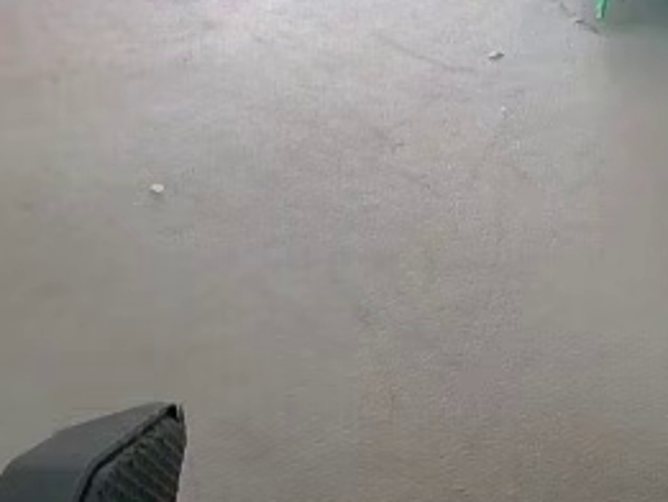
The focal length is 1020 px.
Q1. farther from camera: point (515, 147) than point (218, 295)? True or false?
A1. true

Q2. depth from camera for point (441, 400)
(in centimetres)
A2. Maybe 12.1 cm.

Q3. Say whether point (490, 359) is located less than 5.9 cm from the camera that shot this. True or false?
A3. false

Q4. I'm checking: point (229, 180) further than 40 cm from the camera? True or false?
A4. false

Q5. Give the depth of point (510, 236) relative to the camera. (in centimetres)
A5. The depth is 14.3 cm.

Q6. What is the distance between the camera and point (469, 382)? (in centimetres)
A6. About 12.3 cm from the camera.

Q7. How far is it from point (229, 180) over to point (218, 295)? (in centimetres)
A7. Just about 2.4 cm.

